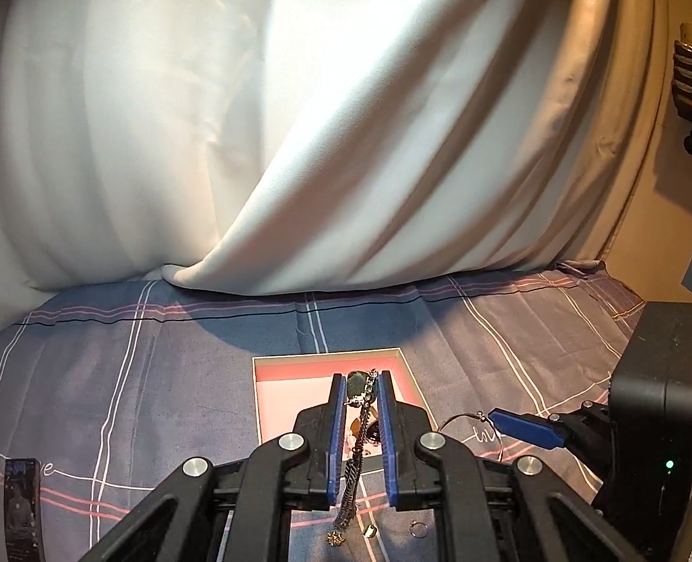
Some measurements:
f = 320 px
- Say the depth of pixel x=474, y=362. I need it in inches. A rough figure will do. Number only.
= 19
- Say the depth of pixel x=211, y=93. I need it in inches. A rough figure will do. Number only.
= 13
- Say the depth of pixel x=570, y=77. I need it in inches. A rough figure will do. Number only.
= 12
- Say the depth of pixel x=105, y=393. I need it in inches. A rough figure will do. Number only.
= 13
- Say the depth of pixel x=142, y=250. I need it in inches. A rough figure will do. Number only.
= 18
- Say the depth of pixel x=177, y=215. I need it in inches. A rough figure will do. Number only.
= 17
